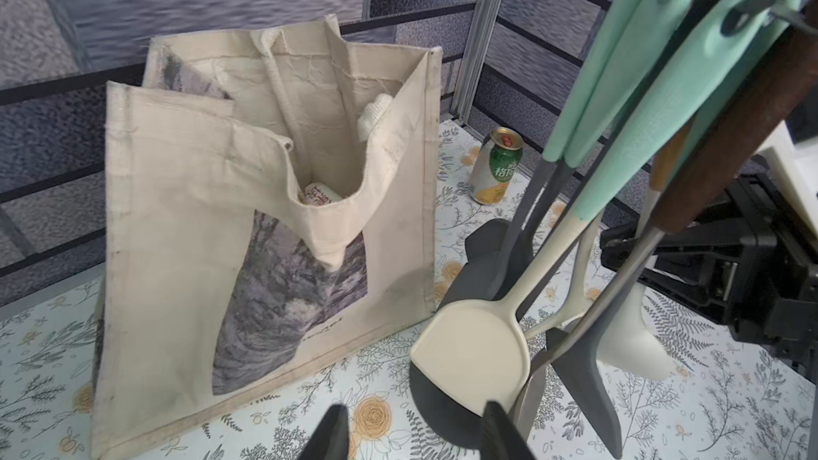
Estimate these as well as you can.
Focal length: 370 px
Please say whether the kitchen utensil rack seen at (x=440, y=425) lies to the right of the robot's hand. Yep
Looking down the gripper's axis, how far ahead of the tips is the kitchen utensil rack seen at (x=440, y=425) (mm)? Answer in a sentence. Looking down the gripper's axis, the fingertips are behind the kitchen utensil rack seen at (x=440, y=425) by 194 millimetres.
